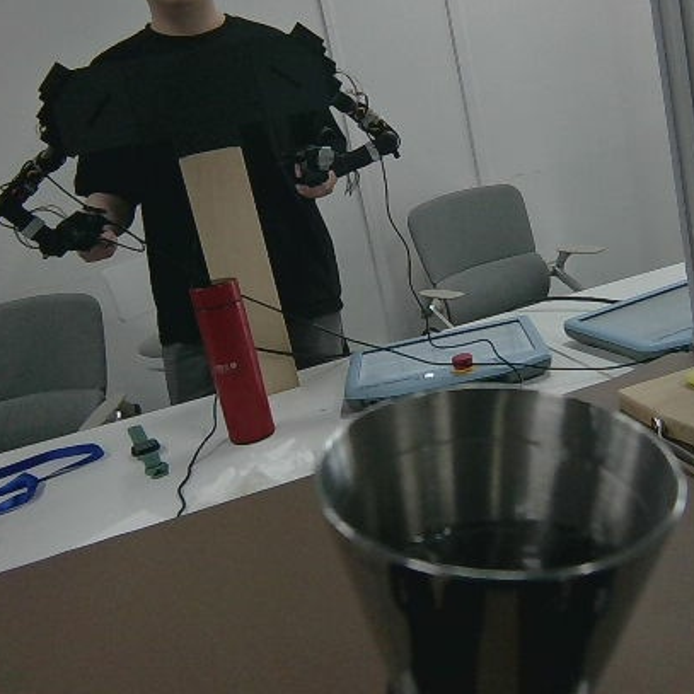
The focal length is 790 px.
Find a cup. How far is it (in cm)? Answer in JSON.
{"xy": [503, 519], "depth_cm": 22.9}
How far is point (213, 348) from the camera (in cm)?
105.6
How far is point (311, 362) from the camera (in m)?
1.544
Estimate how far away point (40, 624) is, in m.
0.536
